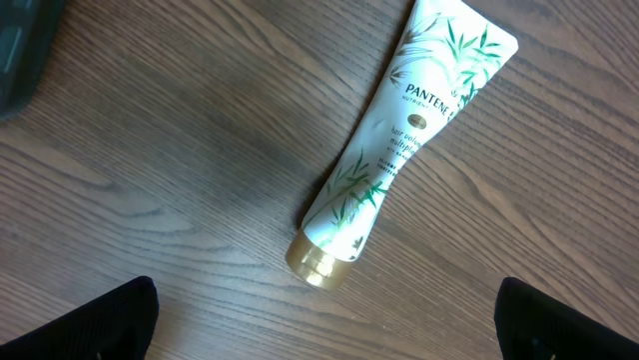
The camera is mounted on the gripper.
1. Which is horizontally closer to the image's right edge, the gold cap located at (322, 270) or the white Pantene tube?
the white Pantene tube
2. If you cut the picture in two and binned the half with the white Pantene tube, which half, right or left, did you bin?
right
